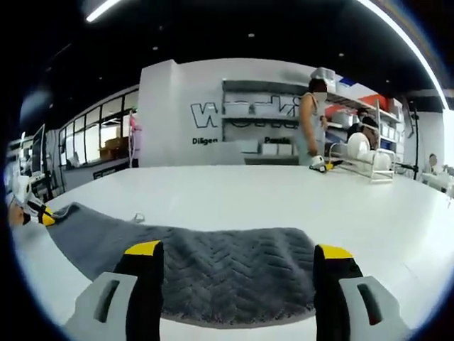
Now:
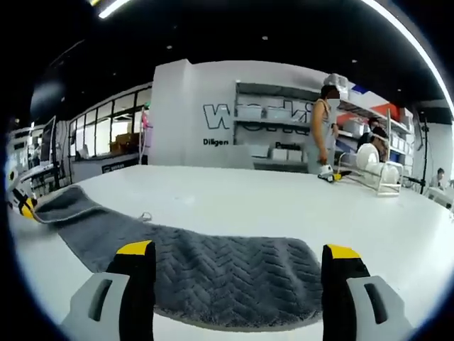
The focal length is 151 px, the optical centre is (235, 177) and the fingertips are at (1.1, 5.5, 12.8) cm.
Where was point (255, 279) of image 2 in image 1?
[255, 272]
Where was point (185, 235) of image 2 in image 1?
[179, 233]
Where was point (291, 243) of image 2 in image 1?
[289, 232]
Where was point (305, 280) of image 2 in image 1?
[308, 270]
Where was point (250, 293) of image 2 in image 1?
[251, 287]
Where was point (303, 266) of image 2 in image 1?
[304, 256]
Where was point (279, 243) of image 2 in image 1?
[277, 234]
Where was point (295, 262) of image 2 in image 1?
[295, 252]
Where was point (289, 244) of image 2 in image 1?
[287, 234]
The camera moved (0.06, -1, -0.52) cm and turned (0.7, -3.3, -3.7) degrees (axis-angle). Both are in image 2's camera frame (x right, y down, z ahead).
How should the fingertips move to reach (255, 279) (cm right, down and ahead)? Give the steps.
In image 1: (255, 272)
Lens distortion: too large to triangulate
Depth ≈ 16.3 cm
Right of the camera ≈ 2.6 cm
Down from the camera ≈ 13.3 cm
From the fingertips = (right, down, depth) − fingertips = (2.6, 13.3, 16.3) − (1.1, 5.5, 12.8) = (1.5, 7.8, 3.5) cm
If I closed now, would that point be between the fingertips? no
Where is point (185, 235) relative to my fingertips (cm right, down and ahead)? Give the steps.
In image 1: (179, 233)
Lens distortion: small
Without the rotation = (179, 233) rotated by (-0.7, 3.3, 3.7) degrees = (185, 231)
Shift in y = 231 − 235 = -4 px, too small to triangulate
Depth ≈ 25.4 cm
Right of the camera ≈ -9.2 cm
Down from the camera ≈ 10.7 cm
From the fingertips = (right, down, depth) − fingertips = (-9.2, 10.7, 25.4) − (1.1, 5.5, 12.8) = (-10.3, 5.2, 12.6) cm
If I closed now, would that point be between the fingertips? no
